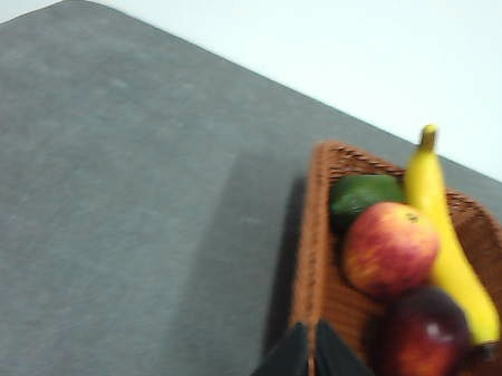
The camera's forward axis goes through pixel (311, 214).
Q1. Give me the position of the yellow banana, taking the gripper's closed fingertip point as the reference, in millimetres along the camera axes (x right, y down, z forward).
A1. (111, 18, 277)

